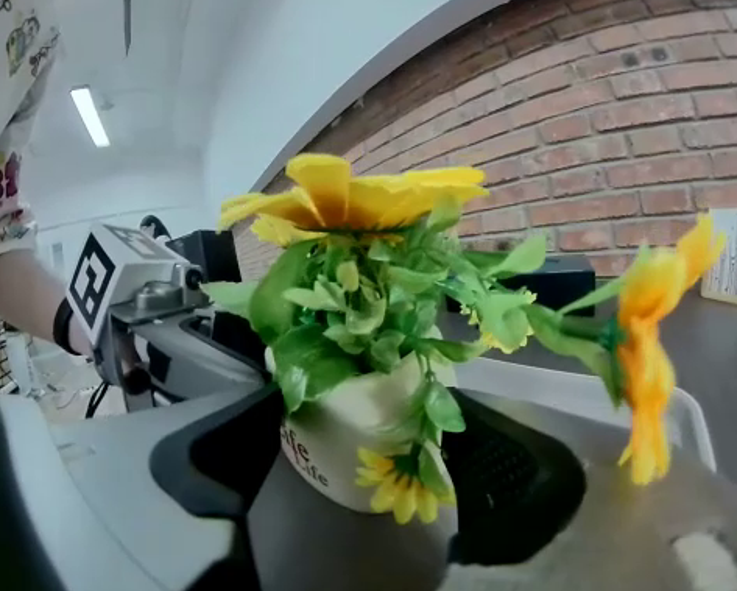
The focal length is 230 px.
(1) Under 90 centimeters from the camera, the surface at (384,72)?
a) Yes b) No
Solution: a)
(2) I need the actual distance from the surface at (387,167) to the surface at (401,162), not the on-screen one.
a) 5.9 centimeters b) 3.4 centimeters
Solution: a)
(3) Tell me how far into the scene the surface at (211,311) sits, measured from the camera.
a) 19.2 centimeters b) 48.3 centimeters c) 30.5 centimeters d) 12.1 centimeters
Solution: a)
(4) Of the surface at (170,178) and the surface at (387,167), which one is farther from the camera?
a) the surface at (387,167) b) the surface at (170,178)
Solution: b)
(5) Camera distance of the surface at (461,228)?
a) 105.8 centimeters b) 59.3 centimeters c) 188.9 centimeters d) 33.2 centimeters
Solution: b)
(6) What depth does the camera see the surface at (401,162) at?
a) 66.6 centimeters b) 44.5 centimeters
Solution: a)
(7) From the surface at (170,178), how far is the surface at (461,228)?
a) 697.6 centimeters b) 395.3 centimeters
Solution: b)
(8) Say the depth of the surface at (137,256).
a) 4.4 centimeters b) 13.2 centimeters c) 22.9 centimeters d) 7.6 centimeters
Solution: b)
